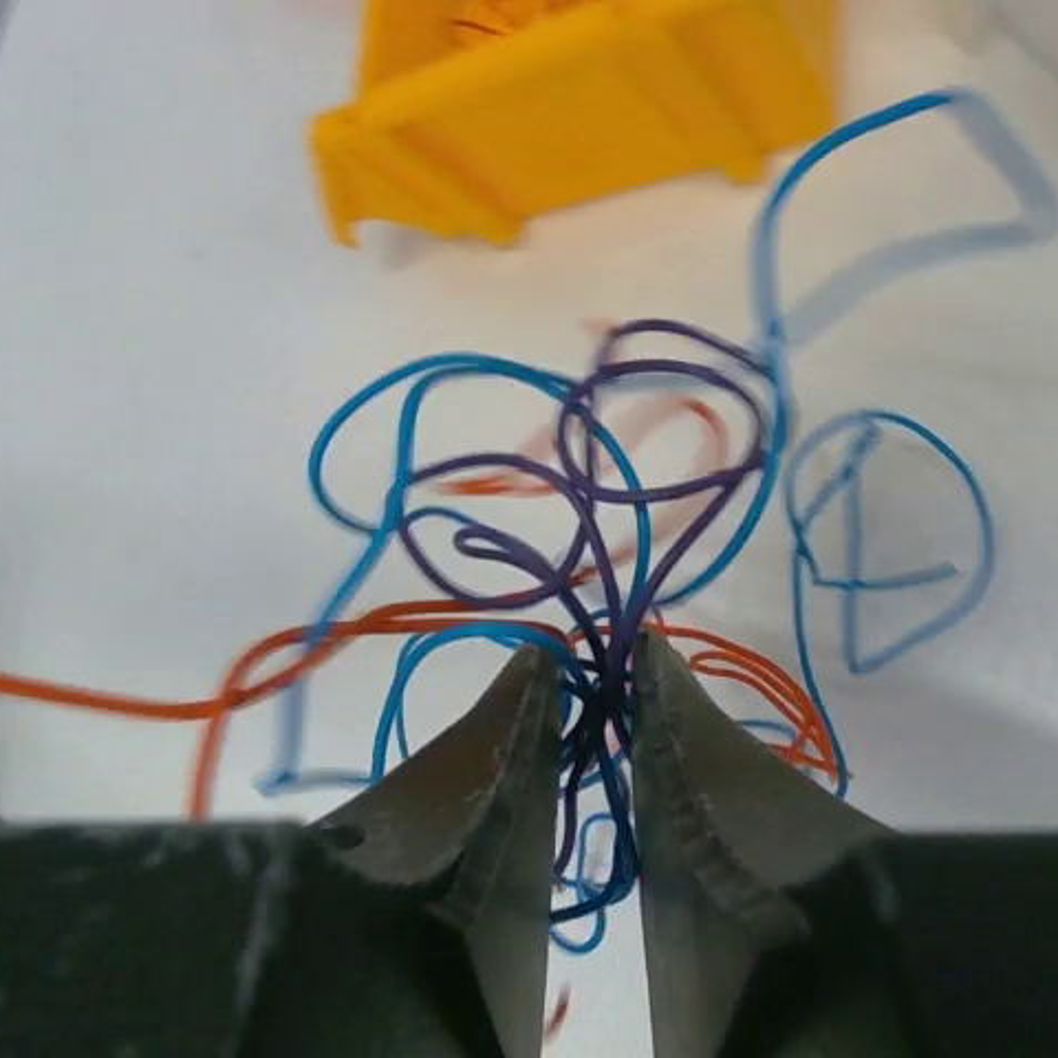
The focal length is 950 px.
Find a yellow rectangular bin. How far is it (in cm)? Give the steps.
Position in the image: (508, 122)
Endpoints: (316, 122), (832, 122)
Apparent size = 832 − 316 = 516 px
True size ≈ 14.4 cm
Distance from the camera = focal length × true size / apparent size = 950 × 14.4 / 516 = 26.5 cm
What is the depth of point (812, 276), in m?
0.266
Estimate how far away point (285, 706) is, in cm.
34.4
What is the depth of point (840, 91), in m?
0.270
